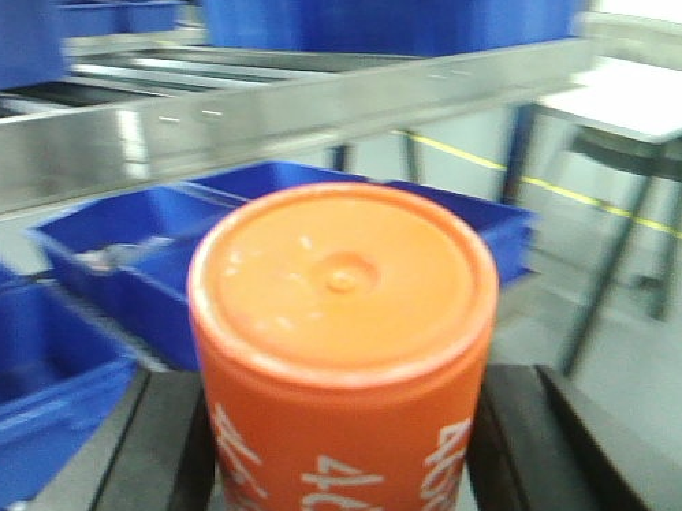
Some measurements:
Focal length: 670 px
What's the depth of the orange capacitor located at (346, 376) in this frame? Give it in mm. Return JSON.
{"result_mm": 81}
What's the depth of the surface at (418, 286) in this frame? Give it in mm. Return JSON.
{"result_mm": 92}
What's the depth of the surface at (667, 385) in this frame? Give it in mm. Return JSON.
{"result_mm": 1972}
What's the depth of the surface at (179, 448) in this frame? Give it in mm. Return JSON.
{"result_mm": 94}
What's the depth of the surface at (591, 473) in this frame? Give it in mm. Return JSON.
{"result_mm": 90}
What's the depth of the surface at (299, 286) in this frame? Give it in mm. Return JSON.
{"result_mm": 92}
